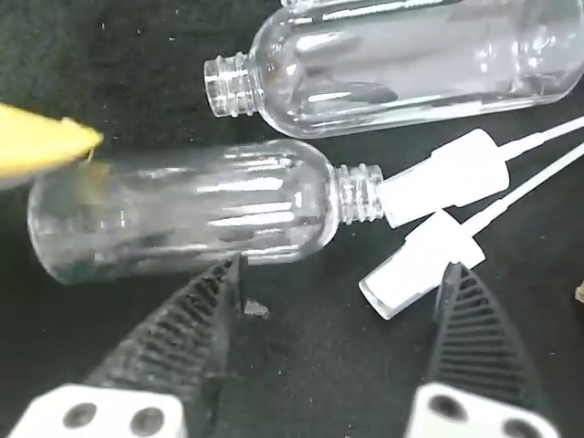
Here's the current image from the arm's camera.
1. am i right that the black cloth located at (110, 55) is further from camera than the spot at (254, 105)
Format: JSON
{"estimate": true}
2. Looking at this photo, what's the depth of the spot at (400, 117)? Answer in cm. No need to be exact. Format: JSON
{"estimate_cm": 14}
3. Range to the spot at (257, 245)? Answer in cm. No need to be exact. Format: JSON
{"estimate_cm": 14}
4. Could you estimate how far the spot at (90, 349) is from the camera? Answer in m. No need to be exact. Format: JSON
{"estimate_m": 0.18}
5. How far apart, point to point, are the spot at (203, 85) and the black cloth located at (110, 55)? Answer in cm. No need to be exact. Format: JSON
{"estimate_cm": 4}
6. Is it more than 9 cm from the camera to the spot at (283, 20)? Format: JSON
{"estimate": true}
